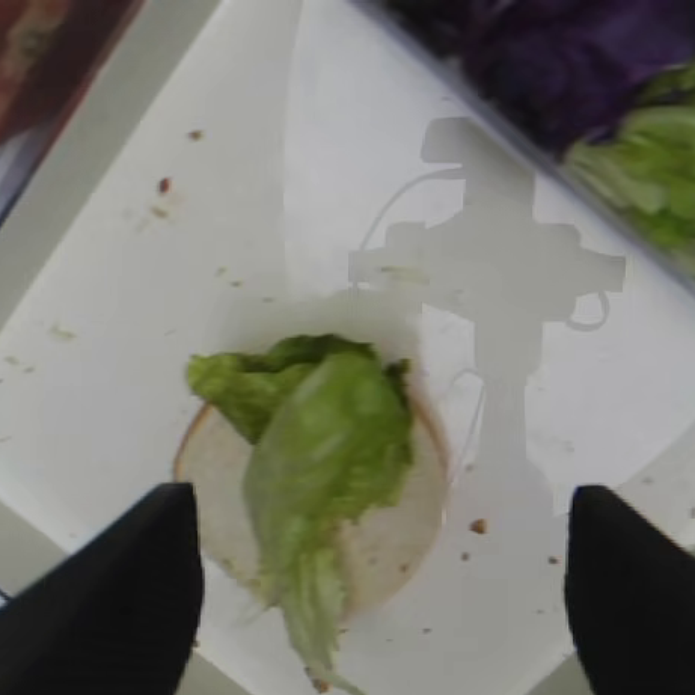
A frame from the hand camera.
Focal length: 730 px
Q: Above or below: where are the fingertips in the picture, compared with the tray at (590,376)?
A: In the picture, the fingertips are below the tray at (590,376).
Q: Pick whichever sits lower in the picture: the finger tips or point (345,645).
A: Point (345,645) is lower in the picture.
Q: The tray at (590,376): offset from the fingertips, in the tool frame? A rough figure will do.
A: In the end effector's own frame, reaching the tray at (590,376) takes a move of 68mm to the right, 25mm down and 120mm forward.
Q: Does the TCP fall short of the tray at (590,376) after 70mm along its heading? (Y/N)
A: Y
